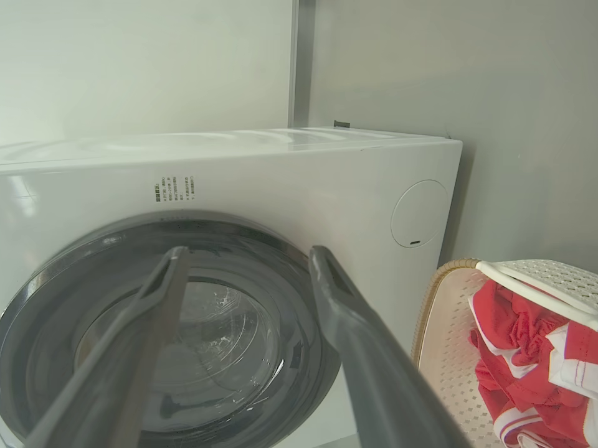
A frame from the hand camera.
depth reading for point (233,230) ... 0.385 meters
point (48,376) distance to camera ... 0.350 meters
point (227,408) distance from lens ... 0.527 meters
